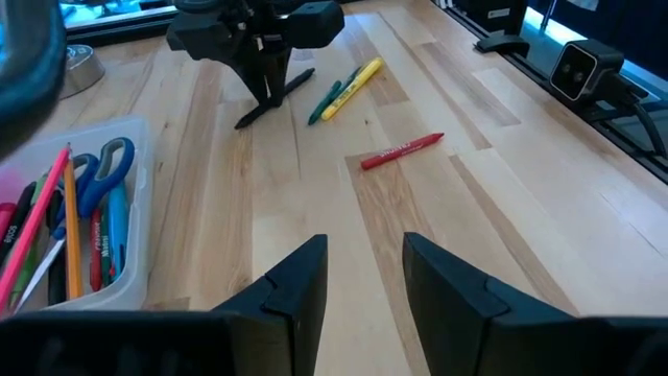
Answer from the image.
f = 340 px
<question>Should the operator aim the camera further right or left to frame the pink pen seen at [22, 247] in the middle?</question>
<answer>Left.</answer>
<question>In a left-right flipped copy of this picture, which side would the pink pen seen at [22, 247] be on relative to the yellow marker seen at [372, 67], left or right?</question>
<answer>Right.</answer>
<question>If a photographer sorted just the pink pen seen at [22, 247] and the yellow marker seen at [372, 67] into near and far layers, would the yellow marker seen at [372, 67] go in the foreground or the background?</question>
<answer>The background.</answer>
<question>Which statement about distance from the camera is true: the pink pen seen at [22, 247] is nearer or the yellow marker seen at [372, 67] is nearer?</question>
<answer>The pink pen is nearer.</answer>
<question>Sweeping upward from the bottom border of the picture, would the pink pen seen at [22, 247] be reached before the yellow marker seen at [372, 67]?</question>
<answer>Yes.</answer>
